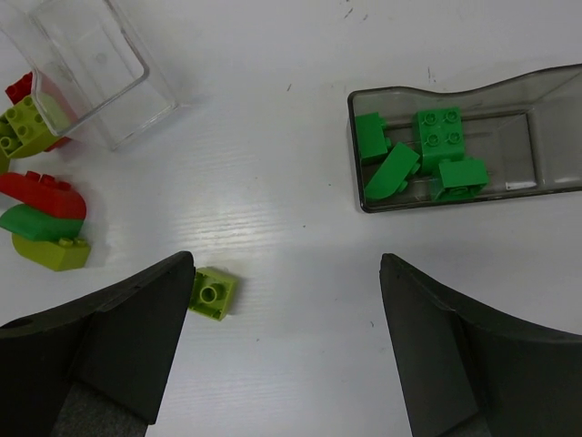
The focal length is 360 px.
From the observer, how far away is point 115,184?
0.998 ft

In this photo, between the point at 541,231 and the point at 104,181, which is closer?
the point at 541,231

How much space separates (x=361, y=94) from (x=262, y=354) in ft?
0.698

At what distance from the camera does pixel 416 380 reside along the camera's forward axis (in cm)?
10.3

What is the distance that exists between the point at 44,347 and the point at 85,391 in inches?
0.75

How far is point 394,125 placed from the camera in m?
0.290

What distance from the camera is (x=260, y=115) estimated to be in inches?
11.82

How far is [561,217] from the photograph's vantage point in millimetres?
282

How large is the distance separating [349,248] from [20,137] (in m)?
0.270

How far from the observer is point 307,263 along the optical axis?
29.2 centimetres

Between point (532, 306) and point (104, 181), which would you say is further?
point (104, 181)

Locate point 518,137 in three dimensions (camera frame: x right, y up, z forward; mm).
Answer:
(177, 64, 285)

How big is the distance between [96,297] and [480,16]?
0.341 m

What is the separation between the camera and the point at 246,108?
0.988 feet

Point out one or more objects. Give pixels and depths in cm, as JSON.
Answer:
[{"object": "smoky grey tub", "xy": [546, 87], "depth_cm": 26.1}, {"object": "yellow-green lego", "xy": [212, 293], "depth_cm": 28.5}]

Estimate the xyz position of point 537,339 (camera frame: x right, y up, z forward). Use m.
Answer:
(0.042, -0.021, 0.061)

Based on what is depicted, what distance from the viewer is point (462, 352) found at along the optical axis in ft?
0.244
